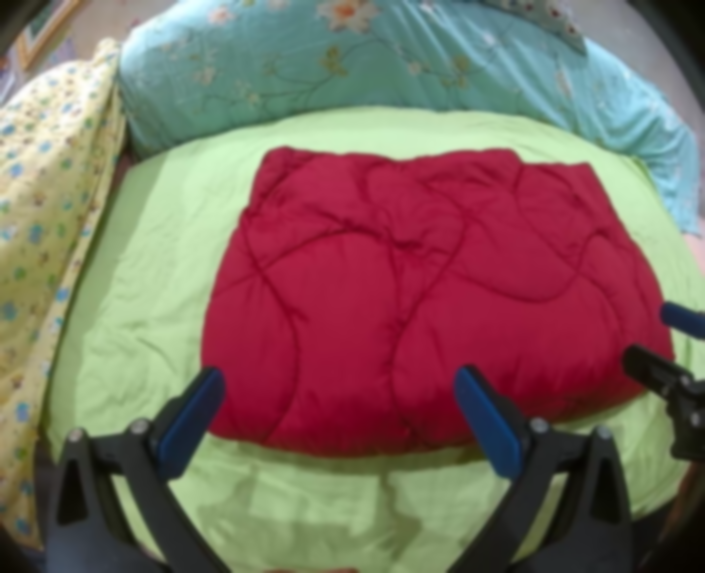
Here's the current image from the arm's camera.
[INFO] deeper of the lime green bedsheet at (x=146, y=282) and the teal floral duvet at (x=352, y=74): teal floral duvet
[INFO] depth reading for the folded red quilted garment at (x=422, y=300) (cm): 17.3
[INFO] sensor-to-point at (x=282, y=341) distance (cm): 17.2
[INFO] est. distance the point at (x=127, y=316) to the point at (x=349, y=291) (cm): 32.0
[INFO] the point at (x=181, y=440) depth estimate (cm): 6.5
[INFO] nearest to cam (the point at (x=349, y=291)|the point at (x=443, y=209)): point at (x=349, y=291)
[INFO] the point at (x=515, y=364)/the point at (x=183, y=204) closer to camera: point at (x=515, y=364)
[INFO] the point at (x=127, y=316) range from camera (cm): 28.9
